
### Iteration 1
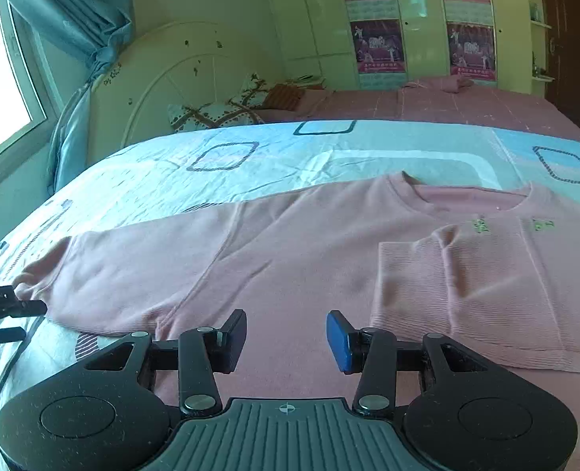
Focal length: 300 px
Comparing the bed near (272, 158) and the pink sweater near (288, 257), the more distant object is the bed.
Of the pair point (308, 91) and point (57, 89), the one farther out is point (308, 91).

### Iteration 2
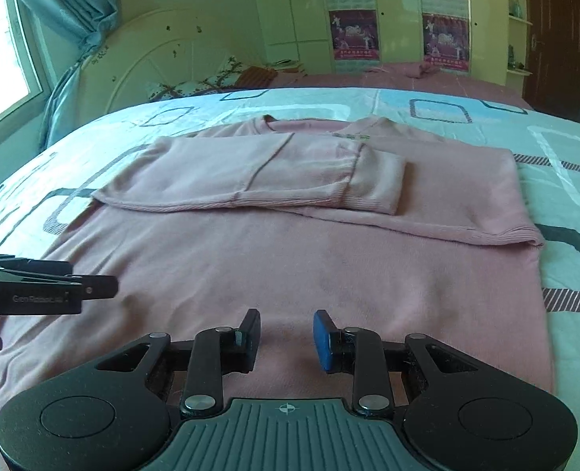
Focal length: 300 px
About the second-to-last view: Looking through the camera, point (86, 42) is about 26.6 in away.
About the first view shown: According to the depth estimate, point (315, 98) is 65.9 in from the camera.
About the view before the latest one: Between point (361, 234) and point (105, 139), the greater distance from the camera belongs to point (105, 139).
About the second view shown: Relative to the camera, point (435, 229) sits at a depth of 8.5 in.
